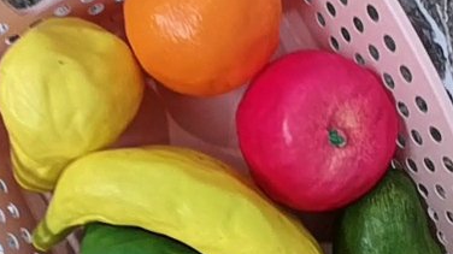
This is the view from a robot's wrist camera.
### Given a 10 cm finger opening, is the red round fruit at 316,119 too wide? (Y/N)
N

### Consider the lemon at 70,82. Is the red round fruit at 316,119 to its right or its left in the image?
Right

